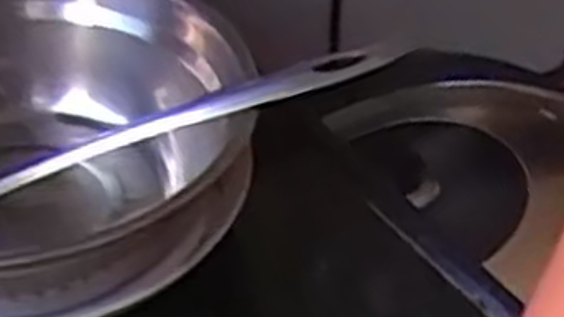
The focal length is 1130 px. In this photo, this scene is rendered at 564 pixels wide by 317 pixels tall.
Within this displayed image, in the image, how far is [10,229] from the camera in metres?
0.489

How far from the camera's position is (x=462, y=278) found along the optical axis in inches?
19.03

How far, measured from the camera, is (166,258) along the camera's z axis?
46.4cm

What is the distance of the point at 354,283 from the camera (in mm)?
478

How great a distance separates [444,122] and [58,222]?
0.505 metres

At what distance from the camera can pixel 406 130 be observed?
90.0 centimetres

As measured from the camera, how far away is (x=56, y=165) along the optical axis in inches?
18.80

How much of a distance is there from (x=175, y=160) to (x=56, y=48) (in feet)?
0.376

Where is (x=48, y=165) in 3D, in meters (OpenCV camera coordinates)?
(-0.098, 0.003, 0.476)

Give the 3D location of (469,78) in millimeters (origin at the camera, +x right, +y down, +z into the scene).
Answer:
(172, -74, 1025)

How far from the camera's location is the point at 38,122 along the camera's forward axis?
21.51 inches

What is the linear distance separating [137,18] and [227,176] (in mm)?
116

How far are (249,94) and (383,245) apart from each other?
9.5 centimetres

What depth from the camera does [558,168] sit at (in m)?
0.977

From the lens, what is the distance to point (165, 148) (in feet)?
1.548

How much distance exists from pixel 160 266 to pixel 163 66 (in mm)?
117

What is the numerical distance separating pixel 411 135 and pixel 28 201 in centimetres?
46.9

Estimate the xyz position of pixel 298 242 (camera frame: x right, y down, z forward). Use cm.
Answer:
(0.7, 3.6, 48.4)
